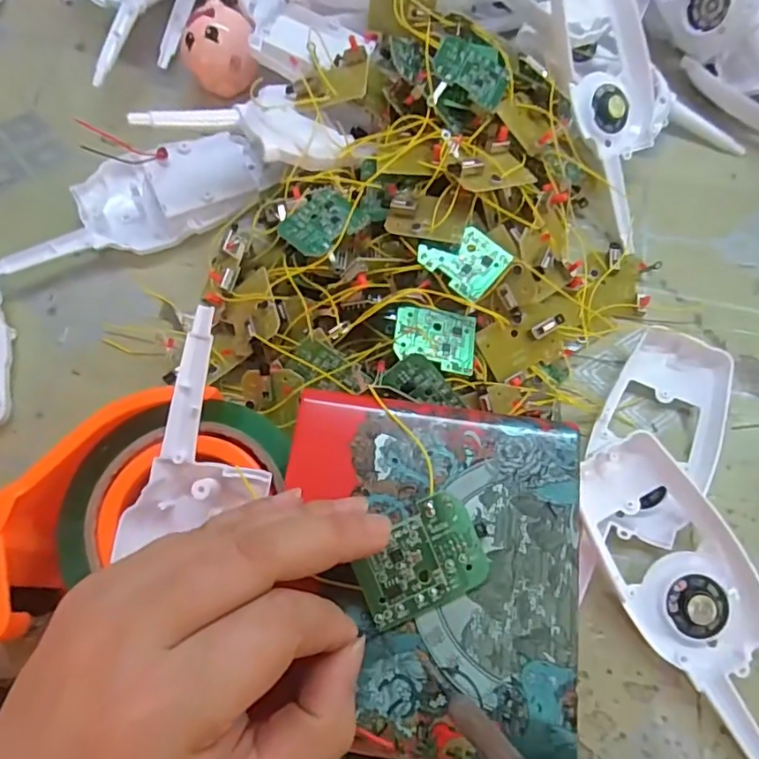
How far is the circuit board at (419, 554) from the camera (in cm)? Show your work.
Edge pixels: (359, 586), (475, 530)
Actual size ≈ 4.3 cm
Size in pixels = √((475 - 359)² + (586 - 530)²) = 129 px
Focal length ≈ 560 px
Depth = focal length · actual size / size in pixels = 560 · 4.3 / 129 = 18.7 cm
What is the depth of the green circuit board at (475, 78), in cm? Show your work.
Edge pixels: (439, 45), (506, 90)
Actual size ≈ 4.4 cm
Size in pixels = √((506 - 439)² + (90 - 45)²) = 81 px
Depth = focal length · actual size / size in pixels = 560 · 4.4 / 81 = 30.4 cm
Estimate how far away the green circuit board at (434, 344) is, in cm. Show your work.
Edge pixels: (393, 333), (474, 347)
Actual size ≈ 4.2 cm
Size in pixels = √((474 - 393)² + (347 - 333)²) = 82 px
Depth = focal length · actual size / size in pixels = 560 · 4.2 / 82 = 28.7 cm
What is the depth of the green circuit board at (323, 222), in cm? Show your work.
Edge pixels: (296, 250), (349, 200)
Actual size ≈ 3.9 cm
Size in pixels = √((349 - 296)² + (250 - 200)²) = 73 px
Depth = focal length · actual size / size in pixels = 560 · 3.9 / 73 = 29.9 cm
